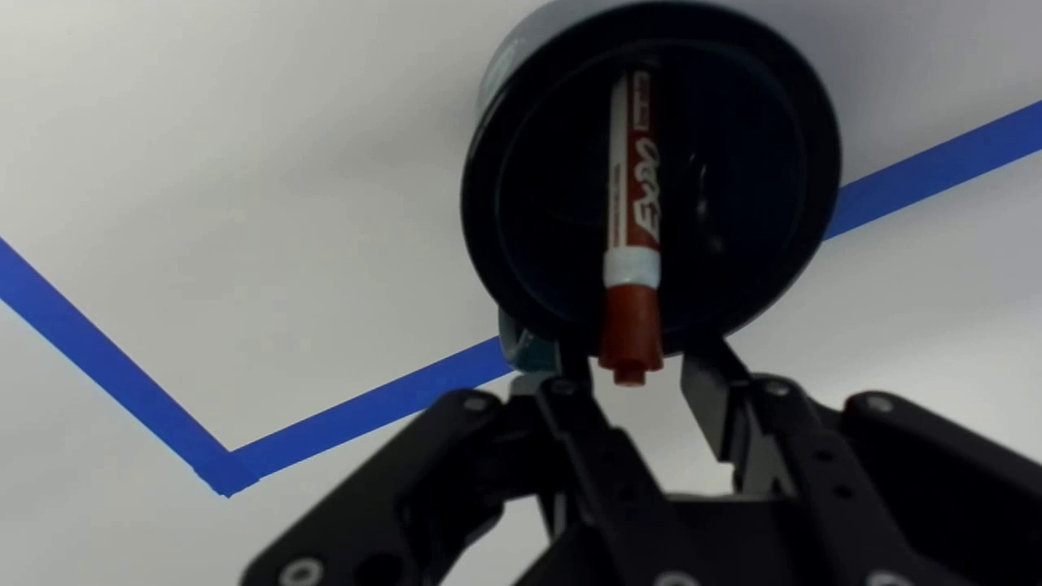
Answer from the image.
What's the minimum gripper opening that fits around the marker at (634, 194) in cm? Format: JSON
=> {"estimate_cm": 1.6}
I'd like the distance from the camera to the marker at (634, 194). [cm] Format: JSON
=> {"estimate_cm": 18.4}
What's the distance to the cup at (820, 162) from the camera position in cm? Format: JSON
=> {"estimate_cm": 16.2}
